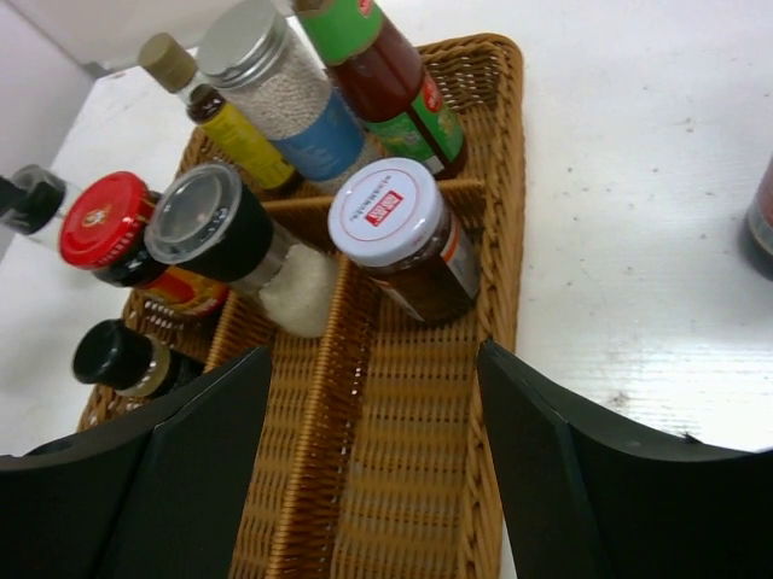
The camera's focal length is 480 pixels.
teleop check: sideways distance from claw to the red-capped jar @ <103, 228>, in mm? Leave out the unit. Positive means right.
-160
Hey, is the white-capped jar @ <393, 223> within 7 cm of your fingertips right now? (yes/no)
no
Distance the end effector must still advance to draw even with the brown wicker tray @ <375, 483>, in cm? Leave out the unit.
1.6
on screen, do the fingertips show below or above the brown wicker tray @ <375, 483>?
above
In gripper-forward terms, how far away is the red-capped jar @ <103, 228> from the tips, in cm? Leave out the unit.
12.5
